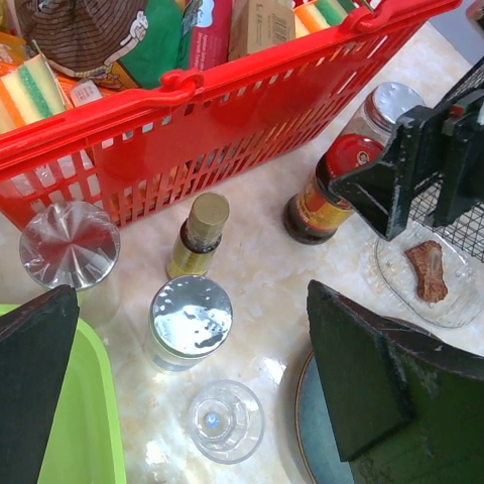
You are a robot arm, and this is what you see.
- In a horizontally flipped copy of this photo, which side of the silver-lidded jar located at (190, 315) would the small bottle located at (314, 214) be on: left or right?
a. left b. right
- a. left
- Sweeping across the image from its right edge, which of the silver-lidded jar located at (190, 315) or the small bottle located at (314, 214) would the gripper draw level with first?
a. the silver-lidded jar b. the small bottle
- b. the small bottle
